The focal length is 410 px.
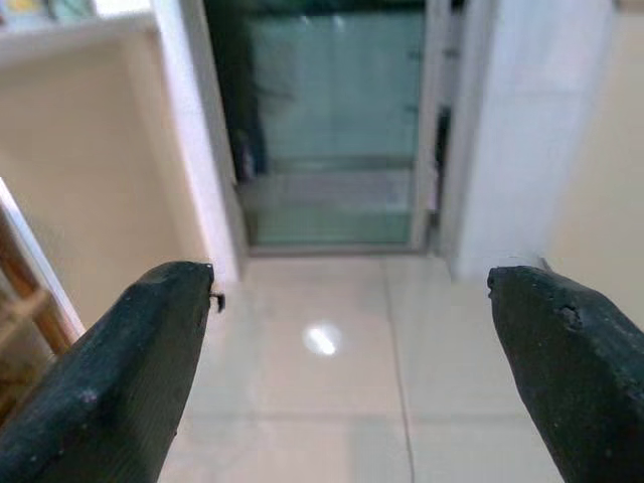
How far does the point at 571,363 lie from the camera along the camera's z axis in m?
0.07

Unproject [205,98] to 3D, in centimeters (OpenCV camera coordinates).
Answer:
(-26.9, -32.1, 93.3)

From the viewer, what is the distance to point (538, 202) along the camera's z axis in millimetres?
999

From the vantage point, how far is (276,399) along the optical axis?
2.823 ft

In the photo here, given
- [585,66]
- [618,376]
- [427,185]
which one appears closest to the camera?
[618,376]

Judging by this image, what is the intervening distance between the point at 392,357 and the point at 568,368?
906mm

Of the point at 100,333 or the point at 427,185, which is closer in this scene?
the point at 100,333

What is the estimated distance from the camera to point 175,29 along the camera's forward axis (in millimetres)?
855

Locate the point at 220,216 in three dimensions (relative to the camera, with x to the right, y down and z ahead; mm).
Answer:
(-265, -54, 1060)

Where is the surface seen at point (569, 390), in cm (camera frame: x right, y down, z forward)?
(4.3, 2.7, 7.0)

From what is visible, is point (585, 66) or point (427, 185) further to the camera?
point (427, 185)

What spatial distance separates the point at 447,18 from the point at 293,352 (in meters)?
0.85

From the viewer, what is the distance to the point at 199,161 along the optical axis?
39.04 inches

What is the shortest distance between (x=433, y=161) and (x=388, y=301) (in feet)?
1.31

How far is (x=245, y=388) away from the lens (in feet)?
2.89

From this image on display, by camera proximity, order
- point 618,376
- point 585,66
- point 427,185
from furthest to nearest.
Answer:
point 427,185 > point 585,66 > point 618,376

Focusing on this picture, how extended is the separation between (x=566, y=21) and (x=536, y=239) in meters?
0.51

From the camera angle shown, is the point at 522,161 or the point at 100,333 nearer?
the point at 100,333

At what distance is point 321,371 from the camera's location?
90.7 centimetres

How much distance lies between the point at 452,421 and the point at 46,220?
786mm

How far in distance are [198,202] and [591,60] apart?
37.05 inches

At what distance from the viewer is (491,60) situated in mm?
857

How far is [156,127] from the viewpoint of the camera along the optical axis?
845mm
